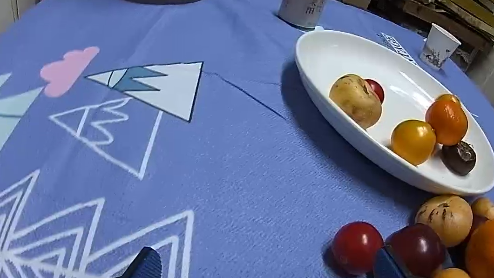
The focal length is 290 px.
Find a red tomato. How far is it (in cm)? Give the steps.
Position in the image: (355, 245)
Edge pixels: (345, 270), (366, 222)
Span in pixels = sqrt((366 - 345)^2 + (270 - 222)^2) = 52 px
True span: about 2.8 cm
Depth = focal length * true span / span in pixels = 290 * 2.8 / 52 = 15.6 cm
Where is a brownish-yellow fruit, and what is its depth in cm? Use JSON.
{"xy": [449, 216], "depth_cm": 16.6}
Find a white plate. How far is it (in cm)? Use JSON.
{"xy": [327, 56], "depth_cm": 30.9}
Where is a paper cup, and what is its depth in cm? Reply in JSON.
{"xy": [441, 44], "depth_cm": 45.8}
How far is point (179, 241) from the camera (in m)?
0.142
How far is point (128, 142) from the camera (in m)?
0.175
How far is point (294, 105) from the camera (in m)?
0.249
